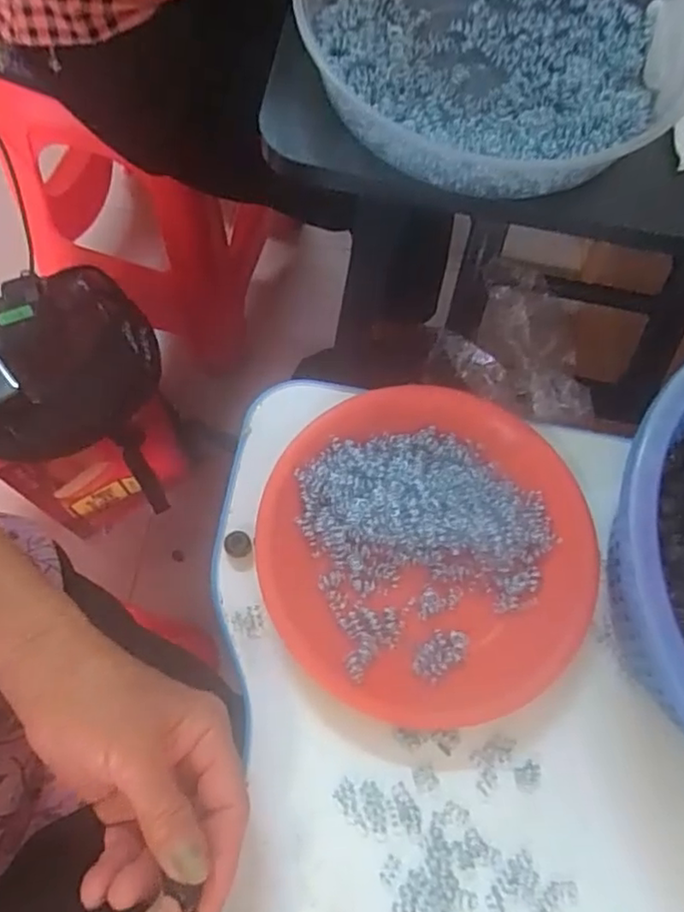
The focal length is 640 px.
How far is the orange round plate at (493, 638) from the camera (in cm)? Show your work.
Opposite edges: (253, 562), (601, 562)
Physical size ≈ 20.8 cm
Apparent size = 601 - 253 = 348 px
Distance from the camera = focal length × physical size / apparent size = 640 × 20.8 / 348 = 38.3 cm
